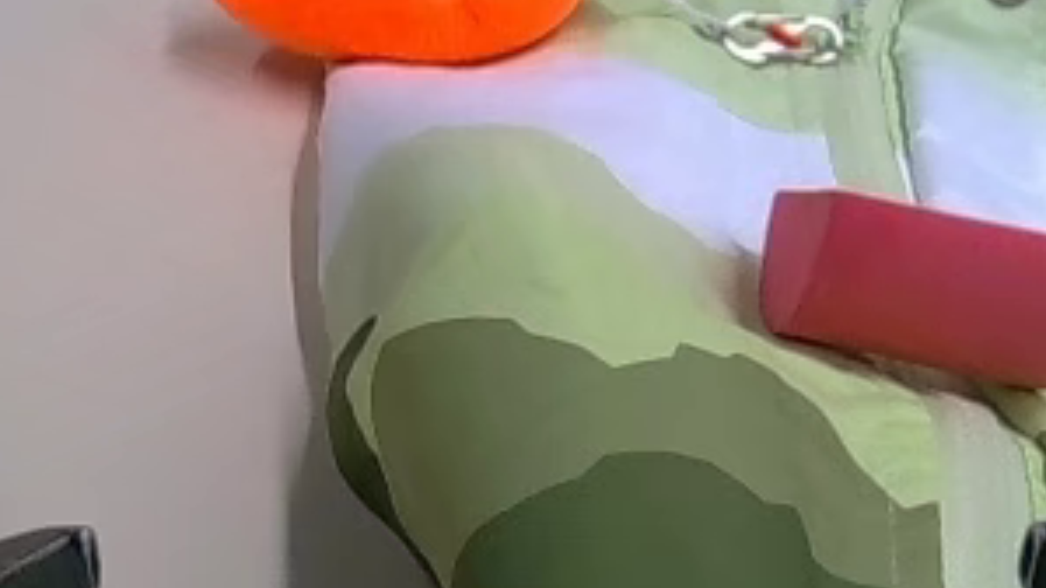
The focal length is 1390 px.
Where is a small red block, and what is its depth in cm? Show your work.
Position in the image: (946, 288)
Edges: (924, 370), (956, 216)
Size in the image = sqrt((956 - 924)**2 + (370 - 216)**2) = 157 px
Actual size ~ 2.3 cm
Depth = focal length * actual size / size in the image = 1390 * 2.3 / 157 = 20.4 cm
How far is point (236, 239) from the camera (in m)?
0.27
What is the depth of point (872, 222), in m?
0.20
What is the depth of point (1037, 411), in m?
0.21
